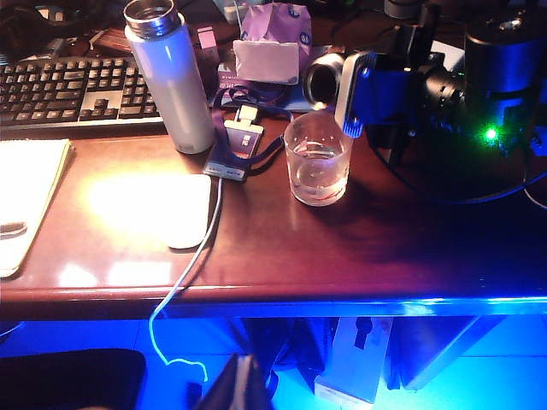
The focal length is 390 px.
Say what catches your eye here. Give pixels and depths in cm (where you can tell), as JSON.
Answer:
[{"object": "table", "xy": [282, 257], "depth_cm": 45.8}, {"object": "tilted black thermos", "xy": [324, 81], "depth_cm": 39.5}, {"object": "mouse", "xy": [189, 211], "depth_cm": 49.3}, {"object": "glass cup", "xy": [318, 159]}]

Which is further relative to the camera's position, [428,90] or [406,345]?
[406,345]

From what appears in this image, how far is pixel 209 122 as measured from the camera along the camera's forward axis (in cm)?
54.6

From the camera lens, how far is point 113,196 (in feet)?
1.737

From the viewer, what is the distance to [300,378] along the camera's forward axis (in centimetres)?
118.1

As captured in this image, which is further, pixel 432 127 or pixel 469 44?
pixel 432 127

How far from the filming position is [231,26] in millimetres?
751

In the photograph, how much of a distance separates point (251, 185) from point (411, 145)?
0.230 metres

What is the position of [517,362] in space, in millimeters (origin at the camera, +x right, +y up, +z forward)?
(724, -480, 1190)

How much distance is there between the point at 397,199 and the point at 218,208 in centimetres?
23.0

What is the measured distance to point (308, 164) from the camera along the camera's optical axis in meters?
0.437

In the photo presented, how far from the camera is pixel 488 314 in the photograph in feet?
1.442

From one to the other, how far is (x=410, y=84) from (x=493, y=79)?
0.293 feet

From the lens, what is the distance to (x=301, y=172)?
45.4 cm

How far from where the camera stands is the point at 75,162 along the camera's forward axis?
1.867 feet

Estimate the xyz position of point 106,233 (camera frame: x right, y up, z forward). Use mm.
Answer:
(-222, -35, 495)

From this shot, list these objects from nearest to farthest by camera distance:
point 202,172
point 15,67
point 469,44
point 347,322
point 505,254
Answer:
1. point 469,44
2. point 505,254
3. point 202,172
4. point 15,67
5. point 347,322

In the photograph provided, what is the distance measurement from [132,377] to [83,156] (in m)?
0.376
